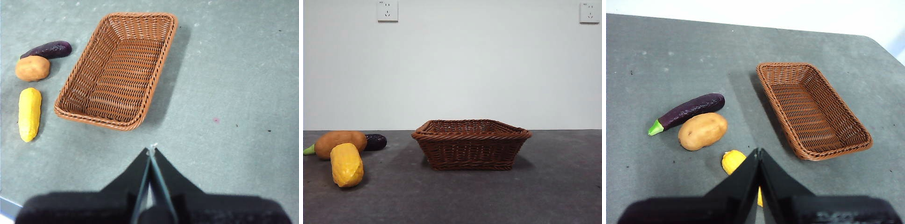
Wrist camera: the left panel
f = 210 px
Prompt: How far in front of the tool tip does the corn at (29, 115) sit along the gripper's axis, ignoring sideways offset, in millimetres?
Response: About 307 millimetres.

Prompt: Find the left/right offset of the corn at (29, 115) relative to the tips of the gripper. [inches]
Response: 10.4 inches to the left to line up with the corn at (29, 115).

